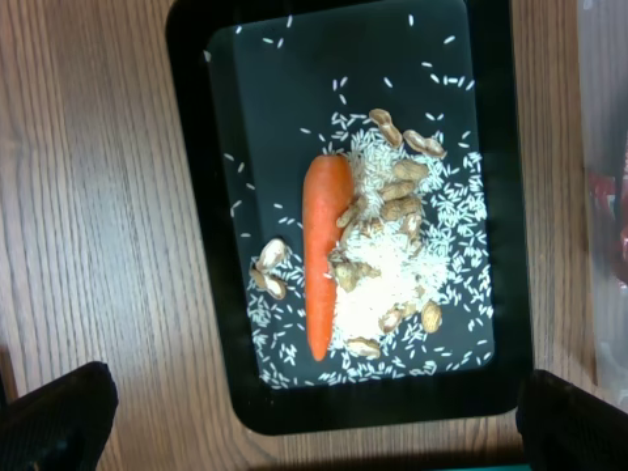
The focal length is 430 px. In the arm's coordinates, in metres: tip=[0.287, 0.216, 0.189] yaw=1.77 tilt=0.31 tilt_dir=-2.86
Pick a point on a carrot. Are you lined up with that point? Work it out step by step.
Carrot: pixel (325, 249)
Where the gripper would land: (324, 252)
Offset right in the image ≈ 0.000 m
Offset up in the image ≈ 0.002 m
Image right, in the arm's axes = (cos(yaw), sin(yaw)) = (cos(1.77), sin(1.77)) = (-0.198, 0.980)
Image up, in the arm's axes = (-sin(yaw), cos(yaw)) = (-0.980, -0.198)
Move = offset right × image right + offset up × image up = 0.000 × (-0.198, 0.980) + 0.002 × (-0.980, -0.198) = (-0.002, 0.000) m
New position = tip + move = (0.287, 0.216) + (-0.002, 0.000) = (0.285, 0.216) m
Distance to move = √((-0.002)² + 0.000²) = 0.002 m
Lined up (within 0.02 m)? 0.002 < 0.02, so yes
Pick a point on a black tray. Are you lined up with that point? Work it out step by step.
Black tray: pixel (262, 131)
Where the gripper would land: (324, 252)
Offset right in the image ≈ -0.041 m
Offset up in the image ≈ 0.076 m
Image right, in the arm's axes = (cos(yaw), sin(yaw)) = (cos(1.77), sin(1.77)) = (-0.198, 0.980)
Image up, in the arm's axes = (-sin(yaw), cos(yaw)) = (-0.980, -0.198)
Move = offset right × image right + offset up × image up = -0.041 × (-0.198, 0.980) + 0.076 × (-0.980, -0.198) = (-0.066, -0.055) m
New position = tip + move = (0.287, 0.216) + (-0.066, -0.055) = (0.221, 0.161) m
Distance to move = √((-0.066)² + (-0.055)²) = 0.086 m
Lined up (within 0.02 m)? 0.086 ≥ 0.02, so no
